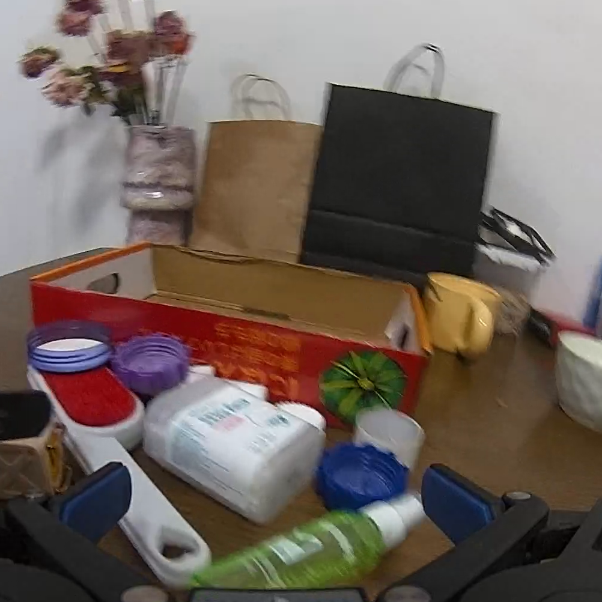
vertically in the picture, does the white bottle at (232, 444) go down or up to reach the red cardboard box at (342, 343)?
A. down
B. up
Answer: B.
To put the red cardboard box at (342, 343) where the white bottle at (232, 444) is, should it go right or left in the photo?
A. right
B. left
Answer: B.
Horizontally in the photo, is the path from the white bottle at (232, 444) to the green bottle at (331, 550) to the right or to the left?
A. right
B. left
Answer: A.
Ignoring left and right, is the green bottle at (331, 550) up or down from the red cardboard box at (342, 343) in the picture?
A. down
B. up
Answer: A.
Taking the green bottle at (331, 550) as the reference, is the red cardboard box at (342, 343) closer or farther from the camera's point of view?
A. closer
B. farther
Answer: B.
